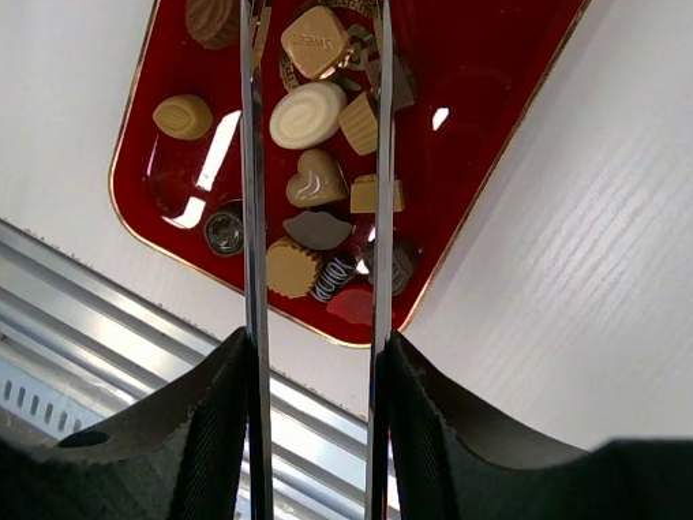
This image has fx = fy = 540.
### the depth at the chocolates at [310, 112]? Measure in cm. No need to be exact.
It's roughly 24 cm from the lens.

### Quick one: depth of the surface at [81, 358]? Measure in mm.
326 mm.

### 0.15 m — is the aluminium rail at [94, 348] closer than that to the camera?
no

